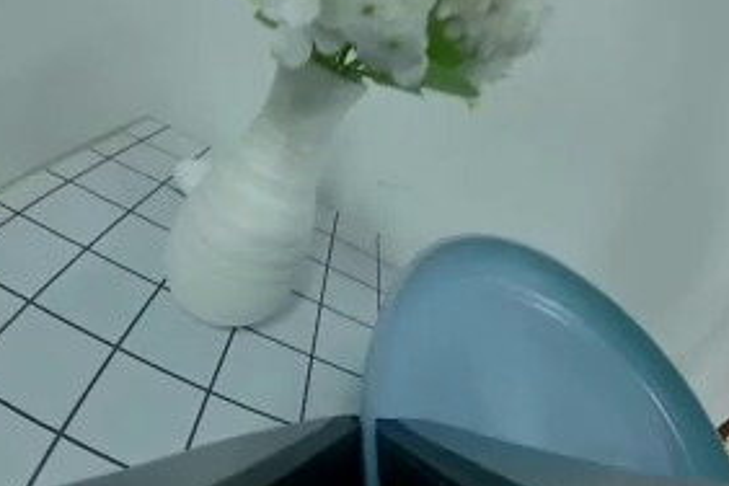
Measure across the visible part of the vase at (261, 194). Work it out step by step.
Physical span ≈ 8.4 cm
Endpoints: (197, 176), (319, 212)
Span in the image = √((319 - 197)² + (212 - 176)²) = 127 px
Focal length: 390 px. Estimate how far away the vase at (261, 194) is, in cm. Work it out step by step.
Depth = focal length · physical span / span in the image = 390 · 8.4 / 127 = 25.8 cm
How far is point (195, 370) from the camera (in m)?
0.24
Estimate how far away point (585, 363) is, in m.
0.19
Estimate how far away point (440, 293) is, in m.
0.16
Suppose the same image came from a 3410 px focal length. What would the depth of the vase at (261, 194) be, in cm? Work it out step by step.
Depth = focal length · physical span / span in the image = 3410 · 8.4 / 127 = 225.5 cm
